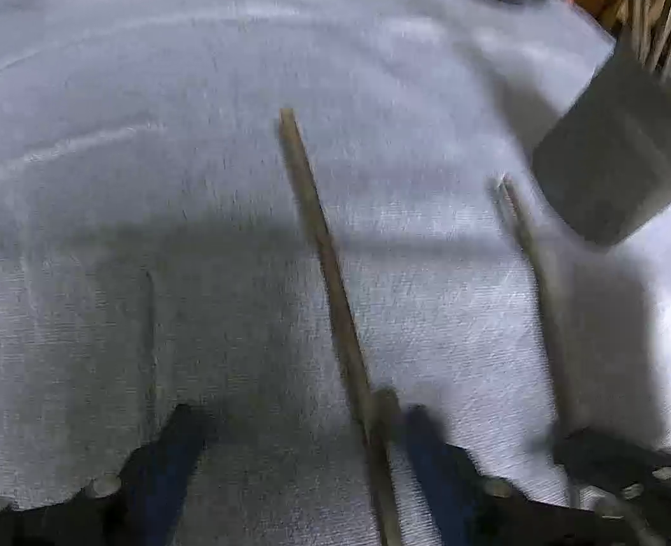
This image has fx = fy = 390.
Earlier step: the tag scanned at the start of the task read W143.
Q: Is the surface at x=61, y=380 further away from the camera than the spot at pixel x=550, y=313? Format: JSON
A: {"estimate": false}
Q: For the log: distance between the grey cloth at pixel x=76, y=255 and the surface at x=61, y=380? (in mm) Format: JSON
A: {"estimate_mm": 49}
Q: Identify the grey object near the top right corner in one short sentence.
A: It is a grey cup or similar container.
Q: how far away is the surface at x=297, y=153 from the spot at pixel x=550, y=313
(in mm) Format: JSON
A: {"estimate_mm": 135}
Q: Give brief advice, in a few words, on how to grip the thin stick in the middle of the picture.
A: Gently, across its narrow width
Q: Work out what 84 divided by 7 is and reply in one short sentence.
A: 84 divided by 7 is 12.
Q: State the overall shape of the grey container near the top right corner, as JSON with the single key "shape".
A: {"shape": "cylindrical"}
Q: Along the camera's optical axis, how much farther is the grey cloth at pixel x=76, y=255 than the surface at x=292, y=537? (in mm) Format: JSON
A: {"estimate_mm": 22}
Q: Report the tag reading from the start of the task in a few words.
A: The tag read W143
